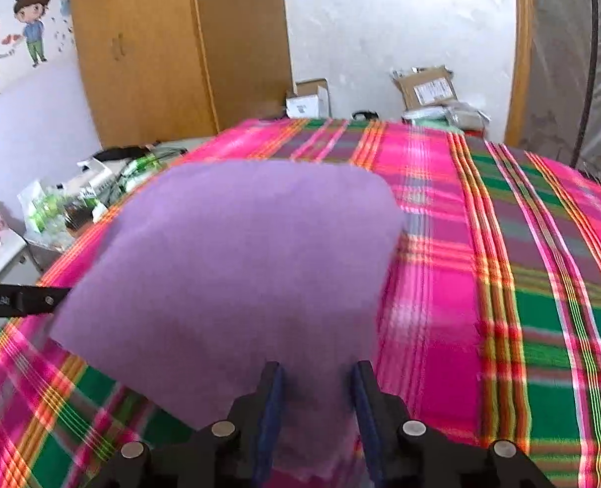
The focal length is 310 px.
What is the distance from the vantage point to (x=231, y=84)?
3.169ft

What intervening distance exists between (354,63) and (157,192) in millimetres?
1224

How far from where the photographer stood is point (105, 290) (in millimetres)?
151

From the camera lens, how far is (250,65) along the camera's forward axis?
3.358 feet

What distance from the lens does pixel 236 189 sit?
215mm

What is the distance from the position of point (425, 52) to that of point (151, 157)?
42.06 inches

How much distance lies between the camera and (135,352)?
12.9cm

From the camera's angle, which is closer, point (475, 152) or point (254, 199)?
point (254, 199)

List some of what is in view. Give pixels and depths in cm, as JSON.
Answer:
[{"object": "purple cloth", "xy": [247, 251], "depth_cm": 16.3}]

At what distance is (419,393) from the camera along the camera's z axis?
0.131 m

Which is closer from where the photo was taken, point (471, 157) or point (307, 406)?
point (307, 406)

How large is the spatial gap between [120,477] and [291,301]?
103mm

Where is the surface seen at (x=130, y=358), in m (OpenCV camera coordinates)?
(-0.086, 0.053, 0.127)

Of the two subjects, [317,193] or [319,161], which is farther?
[319,161]

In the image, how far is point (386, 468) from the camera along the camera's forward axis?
0.058 meters

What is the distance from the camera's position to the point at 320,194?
19.7 cm

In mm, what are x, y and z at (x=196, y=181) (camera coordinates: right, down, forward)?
(-86, -53, 239)

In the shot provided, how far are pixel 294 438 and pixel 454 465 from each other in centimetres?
7.0
